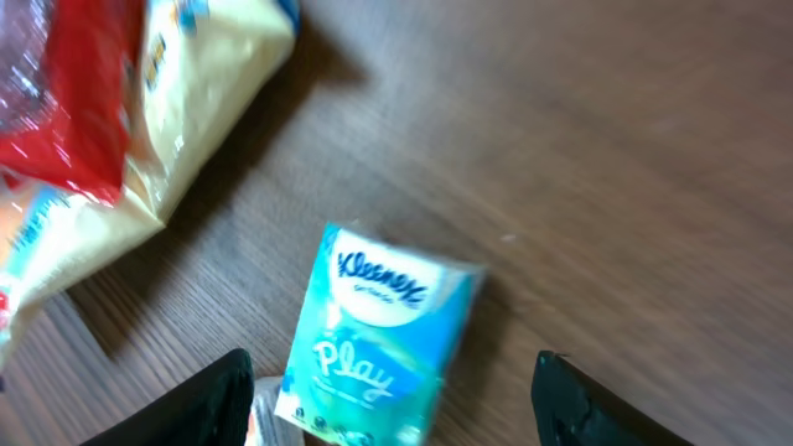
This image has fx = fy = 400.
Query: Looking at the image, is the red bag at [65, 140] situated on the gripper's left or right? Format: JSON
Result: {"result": "left"}
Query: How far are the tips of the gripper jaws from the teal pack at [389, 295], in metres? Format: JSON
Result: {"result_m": 0.030}
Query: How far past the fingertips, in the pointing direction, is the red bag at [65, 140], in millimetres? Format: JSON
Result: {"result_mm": 64}
